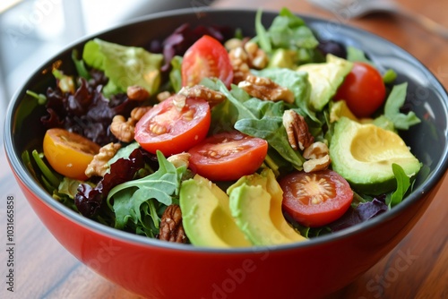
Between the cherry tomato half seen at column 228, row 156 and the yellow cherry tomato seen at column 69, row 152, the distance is 3 in.
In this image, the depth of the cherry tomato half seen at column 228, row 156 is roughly 17 in.
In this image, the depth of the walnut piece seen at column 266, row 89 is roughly 19 in.
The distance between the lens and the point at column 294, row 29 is 22 in.
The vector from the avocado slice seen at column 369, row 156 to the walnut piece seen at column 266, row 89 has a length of 3 in.
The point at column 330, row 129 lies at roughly 19 in from the camera.
